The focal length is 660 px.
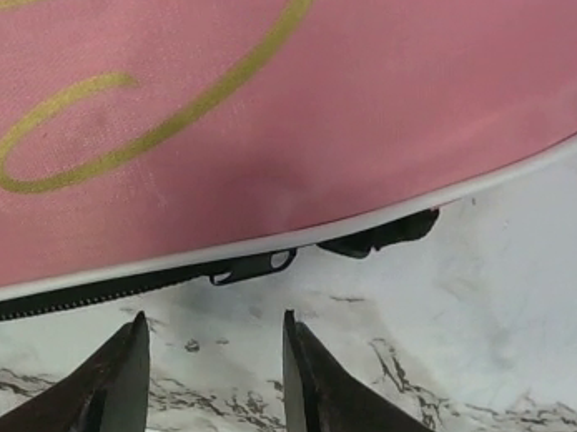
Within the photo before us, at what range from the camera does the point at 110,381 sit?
10.4 centimetres

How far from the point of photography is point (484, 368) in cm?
18.0

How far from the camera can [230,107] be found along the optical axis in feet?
0.35

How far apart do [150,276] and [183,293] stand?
2.6cm

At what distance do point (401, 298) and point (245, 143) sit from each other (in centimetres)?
7.5

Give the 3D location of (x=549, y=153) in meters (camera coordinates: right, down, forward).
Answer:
(0.047, -0.011, 0.121)

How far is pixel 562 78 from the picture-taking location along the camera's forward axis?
11.4 cm

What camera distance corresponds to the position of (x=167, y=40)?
0.10m

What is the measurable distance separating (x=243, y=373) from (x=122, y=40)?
0.10m

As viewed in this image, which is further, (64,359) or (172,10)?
(64,359)

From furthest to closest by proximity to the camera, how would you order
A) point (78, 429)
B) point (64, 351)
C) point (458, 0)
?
point (64, 351)
point (458, 0)
point (78, 429)

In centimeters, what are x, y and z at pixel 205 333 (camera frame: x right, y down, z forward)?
(-2.2, 3.1, 16.8)

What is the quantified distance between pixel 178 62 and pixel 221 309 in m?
0.08

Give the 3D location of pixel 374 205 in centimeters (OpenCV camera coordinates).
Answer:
(1.6, -0.2, 12.3)

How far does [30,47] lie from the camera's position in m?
0.10

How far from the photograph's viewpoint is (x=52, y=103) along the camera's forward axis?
10.6 centimetres

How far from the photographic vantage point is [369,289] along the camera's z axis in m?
0.17

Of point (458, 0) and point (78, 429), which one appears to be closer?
point (78, 429)

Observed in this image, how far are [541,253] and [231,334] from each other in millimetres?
80

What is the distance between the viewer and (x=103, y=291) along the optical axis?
136 mm

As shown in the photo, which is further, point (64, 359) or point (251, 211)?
point (64, 359)

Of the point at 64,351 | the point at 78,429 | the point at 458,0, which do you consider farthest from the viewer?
the point at 64,351

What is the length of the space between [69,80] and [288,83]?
36mm
